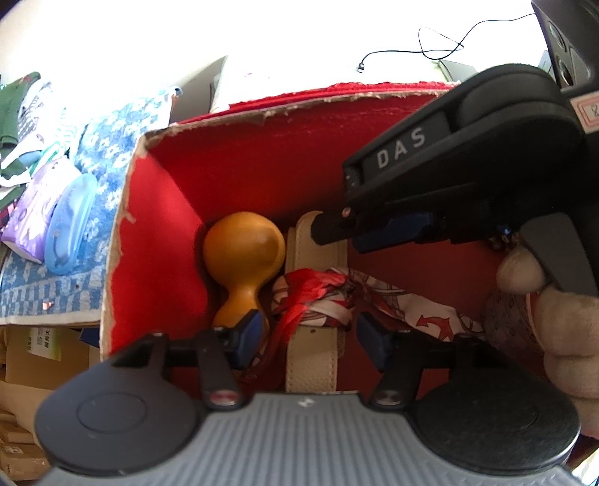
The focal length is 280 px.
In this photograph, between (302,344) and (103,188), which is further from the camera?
(103,188)

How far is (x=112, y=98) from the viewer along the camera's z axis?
0.43 m

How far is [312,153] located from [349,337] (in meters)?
0.12

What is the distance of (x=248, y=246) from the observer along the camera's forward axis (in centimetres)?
17.0

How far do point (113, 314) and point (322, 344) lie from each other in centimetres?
11.4

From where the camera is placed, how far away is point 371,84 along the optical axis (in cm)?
12.1

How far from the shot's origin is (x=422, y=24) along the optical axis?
0.39 metres

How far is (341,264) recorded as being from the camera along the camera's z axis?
0.18m

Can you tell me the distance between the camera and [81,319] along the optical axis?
220 millimetres

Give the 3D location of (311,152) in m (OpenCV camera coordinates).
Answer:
(0.002, -0.054, 0.149)

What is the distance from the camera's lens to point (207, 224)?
0.20 meters

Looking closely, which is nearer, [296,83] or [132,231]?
[132,231]

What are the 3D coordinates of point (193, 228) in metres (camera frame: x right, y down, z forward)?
(-0.077, -0.014, 0.176)

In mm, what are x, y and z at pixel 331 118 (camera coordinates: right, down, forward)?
(12, -65, 128)

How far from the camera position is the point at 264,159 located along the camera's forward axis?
0.485ft

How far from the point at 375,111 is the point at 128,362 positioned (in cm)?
15.3

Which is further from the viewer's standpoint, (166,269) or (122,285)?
(166,269)

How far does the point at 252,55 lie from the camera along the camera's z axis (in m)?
0.40

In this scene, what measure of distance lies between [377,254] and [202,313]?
0.444 feet

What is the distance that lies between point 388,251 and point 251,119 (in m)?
0.14

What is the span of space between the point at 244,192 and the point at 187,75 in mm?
469

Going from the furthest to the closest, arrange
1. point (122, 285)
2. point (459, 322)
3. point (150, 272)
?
point (459, 322) > point (150, 272) > point (122, 285)

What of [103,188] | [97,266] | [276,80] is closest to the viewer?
[97,266]
